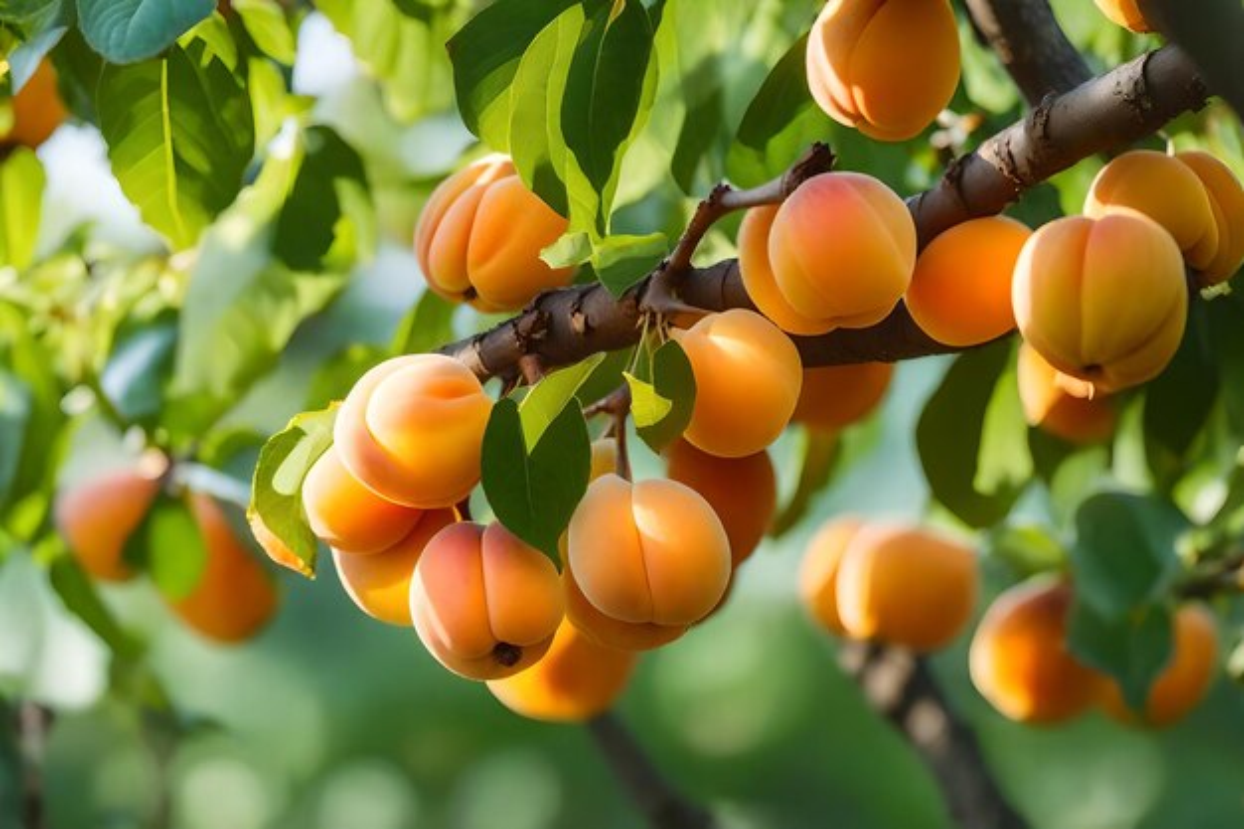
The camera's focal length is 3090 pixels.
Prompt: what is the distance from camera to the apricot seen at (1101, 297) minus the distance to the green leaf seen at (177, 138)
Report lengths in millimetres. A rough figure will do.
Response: -171

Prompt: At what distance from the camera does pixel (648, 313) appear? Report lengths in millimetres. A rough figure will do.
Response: 880

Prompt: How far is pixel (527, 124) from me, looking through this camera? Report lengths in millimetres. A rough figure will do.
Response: 880

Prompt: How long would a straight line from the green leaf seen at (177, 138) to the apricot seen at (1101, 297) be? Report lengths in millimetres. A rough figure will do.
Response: 323

